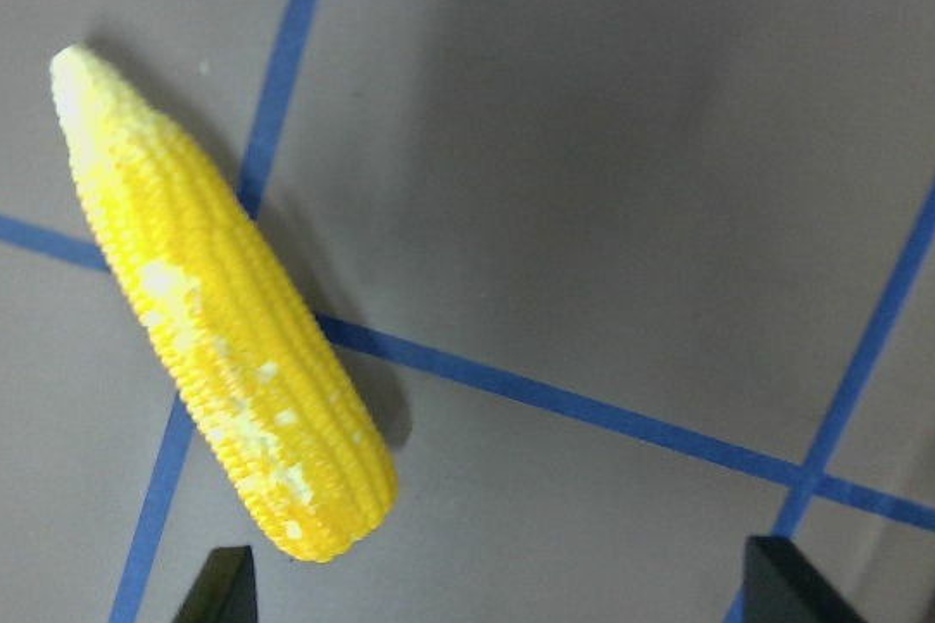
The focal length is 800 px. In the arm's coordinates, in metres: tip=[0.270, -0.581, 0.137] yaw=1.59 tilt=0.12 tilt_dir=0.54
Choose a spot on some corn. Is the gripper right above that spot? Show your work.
Corn: pixel (278, 411)
Spot straight below the gripper: (442, 341)
Gap right in the image ≈ -0.056 m
Gap up in the image ≈ -0.007 m
Image right, in the arm's axes = (cos(yaw), sin(yaw)) = (cos(1.59), sin(1.59)) = (-0.019, 1.000)
Image up, in the arm's axes = (-sin(yaw), cos(yaw)) = (-1.000, -0.019)
Move = gap right × image right + gap up × image up = -0.056 × (-0.019, 1.000) + (-0.007) × (-1.000, -0.019) = (0.008, -0.056) m
Target = tip + move = (0.270, -0.581) + (0.008, -0.056) = (0.278, -0.637) m
Distance to move = √(0.008² + (-0.056)²) = 0.057 m
Lined up (within 0.02 m)? 0.057 ≥ 0.02, so no
